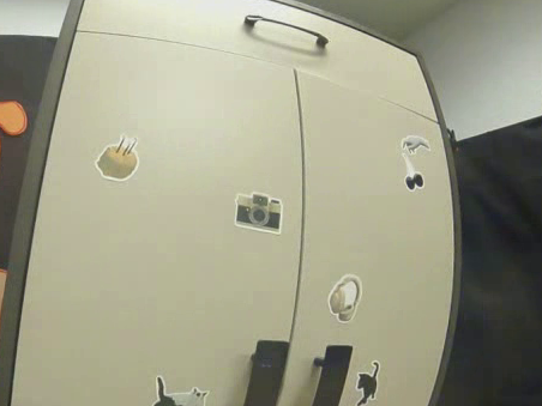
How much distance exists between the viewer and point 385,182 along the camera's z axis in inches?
21.11

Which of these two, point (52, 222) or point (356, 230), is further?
point (356, 230)

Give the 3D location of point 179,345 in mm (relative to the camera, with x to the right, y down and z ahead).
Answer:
(-81, 156, 340)

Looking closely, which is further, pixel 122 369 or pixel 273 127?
pixel 273 127

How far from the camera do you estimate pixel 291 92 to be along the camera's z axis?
19.97 inches

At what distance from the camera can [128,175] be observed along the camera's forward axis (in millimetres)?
367

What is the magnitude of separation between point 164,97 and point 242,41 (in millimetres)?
180

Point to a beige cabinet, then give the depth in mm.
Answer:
(172,315), 345 mm

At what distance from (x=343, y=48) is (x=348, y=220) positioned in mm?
344

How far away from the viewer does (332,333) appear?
1.406 feet

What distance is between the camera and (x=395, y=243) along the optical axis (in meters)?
0.513

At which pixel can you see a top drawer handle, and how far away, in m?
(285,30), 0.563 m

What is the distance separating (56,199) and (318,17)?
57.0 cm

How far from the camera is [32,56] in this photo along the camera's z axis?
0.854 metres

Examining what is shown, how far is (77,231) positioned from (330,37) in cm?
54.2

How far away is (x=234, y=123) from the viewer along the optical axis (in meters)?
0.446

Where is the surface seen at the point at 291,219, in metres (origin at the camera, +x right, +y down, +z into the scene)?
(0.024, 0.021, 0.439)

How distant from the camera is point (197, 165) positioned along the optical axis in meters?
0.405

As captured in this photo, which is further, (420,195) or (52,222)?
(420,195)
